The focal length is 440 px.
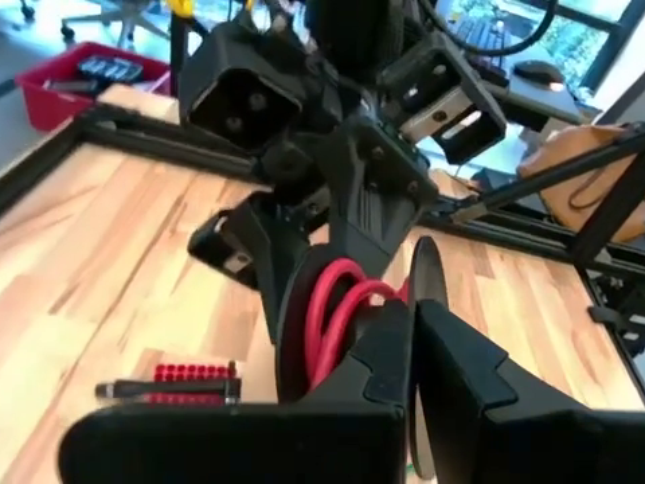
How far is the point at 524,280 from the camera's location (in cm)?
58.5

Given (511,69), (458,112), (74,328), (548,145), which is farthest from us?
(548,145)

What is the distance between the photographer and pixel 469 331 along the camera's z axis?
8.1 cm

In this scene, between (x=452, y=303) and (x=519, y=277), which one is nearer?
(x=452, y=303)

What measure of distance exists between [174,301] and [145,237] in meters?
0.096

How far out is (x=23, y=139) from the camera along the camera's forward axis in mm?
1861

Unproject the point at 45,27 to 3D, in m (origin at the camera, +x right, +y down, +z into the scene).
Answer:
(-1.599, -1.243, 2.675)

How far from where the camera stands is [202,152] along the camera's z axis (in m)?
0.608

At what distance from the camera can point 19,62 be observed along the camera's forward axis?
229.9 cm

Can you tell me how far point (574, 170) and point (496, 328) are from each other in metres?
0.238

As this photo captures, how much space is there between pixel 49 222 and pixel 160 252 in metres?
0.115

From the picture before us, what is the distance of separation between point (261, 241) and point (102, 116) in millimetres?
506

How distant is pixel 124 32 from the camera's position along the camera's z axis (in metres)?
2.590

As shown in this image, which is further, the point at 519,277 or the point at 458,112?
the point at 519,277

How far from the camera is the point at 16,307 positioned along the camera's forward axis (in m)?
0.394

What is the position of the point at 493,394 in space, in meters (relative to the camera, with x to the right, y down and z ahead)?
(0.024, 0.021, 0.058)

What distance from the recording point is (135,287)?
1.432 ft
